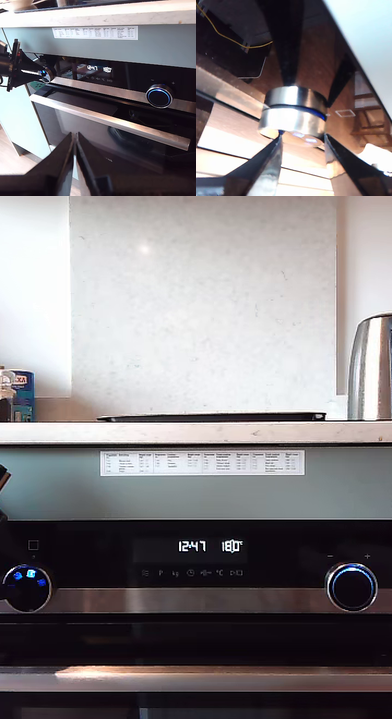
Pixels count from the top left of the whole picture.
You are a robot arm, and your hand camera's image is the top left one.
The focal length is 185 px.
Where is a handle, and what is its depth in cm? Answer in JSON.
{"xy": [110, 120], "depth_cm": 53.2}
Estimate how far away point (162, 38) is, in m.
0.360
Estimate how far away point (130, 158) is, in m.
0.598
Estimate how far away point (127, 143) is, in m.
0.565
